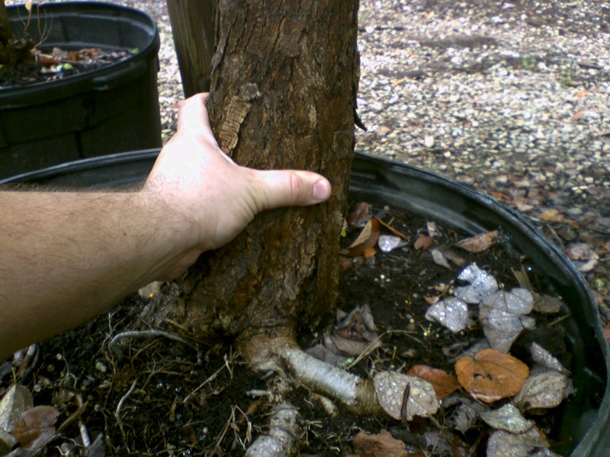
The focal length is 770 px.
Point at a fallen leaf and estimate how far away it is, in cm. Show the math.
Location: (491, 375)
Edges: (455, 372), (527, 376)
Size in pixels = sqrt((527 - 455)^2 + (376 - 372)^2) = 72 px
Actual size ≈ 7.5 cm
Depth = focal length * actual size / size in pixels = 770 * 7.5 / 72 = 80.2 cm
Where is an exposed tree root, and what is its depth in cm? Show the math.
Location: (332, 381)
Edges: (277, 350), (381, 410)
Size in pixels = sqrt((381 - 277)^2 + (410 - 350)^2) = 120 px
Actual size ≈ 12.3 cm
Depth = focal length * actual size / size in pixels = 770 * 12.3 / 120 = 78.9 cm
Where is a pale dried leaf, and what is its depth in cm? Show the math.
Location: (396, 392)
Edges: (373, 382), (438, 407)
Size in pixels = sqrt((438 - 373)^2 + (407 - 382)^2) = 70 px
Actual size ≈ 7.0 cm
Depth = focal length * actual size / size in pixels = 770 * 7.0 / 70 = 77.0 cm
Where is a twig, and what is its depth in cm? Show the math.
Location: (144, 336)
Edges: (110, 340), (187, 340)
Size in pixels = 187 - 110 = 77 px
Actual size ≈ 8.3 cm
Depth = focal length * actual size / size in pixels = 770 * 8.3 / 77 = 83.0 cm
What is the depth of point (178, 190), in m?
0.74
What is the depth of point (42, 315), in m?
0.68
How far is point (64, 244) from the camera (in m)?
0.68
